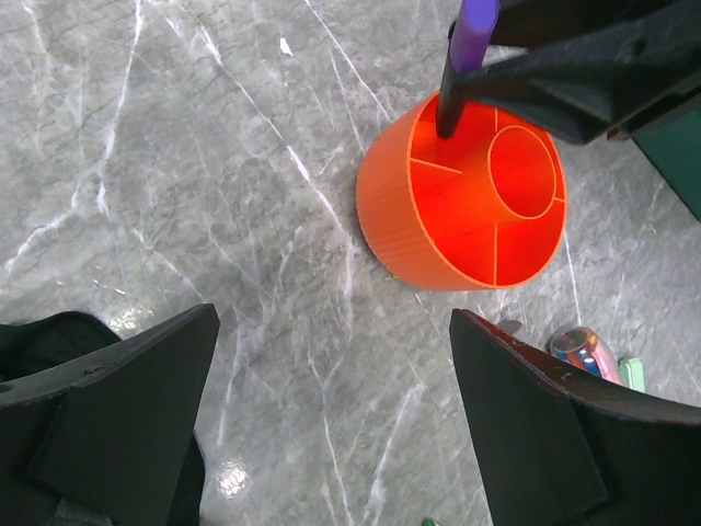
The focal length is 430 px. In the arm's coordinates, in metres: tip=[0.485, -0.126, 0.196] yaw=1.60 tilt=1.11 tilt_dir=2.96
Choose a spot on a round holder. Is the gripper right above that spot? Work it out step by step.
Round holder: at (416, 230)
Spot straight below the gripper: (247, 332)
Error right in the picture ≈ 0.088 m
Error up in the picture ≈ 0.063 m
Picture right, in the arm's axes = (cos(yaw), sin(yaw)) = (cos(1.60), sin(1.60)) = (-0.029, 1.000)
Picture up, in the arm's axes = (-sin(yaw), cos(yaw)) = (-1.000, -0.029)
Move = error right · picture right + error up · picture up = 0.088 · (-0.029, 1.000) + 0.063 · (-1.000, -0.029) = (-0.066, 0.086) m
Target = tip + move = (0.485, -0.126) + (-0.066, 0.086) = (0.419, -0.040) m
Length of the move = √((-0.066)² + 0.086²) = 0.108 m
Lined up (within 0.02 m)? 0.108 ≥ 0.02, so no
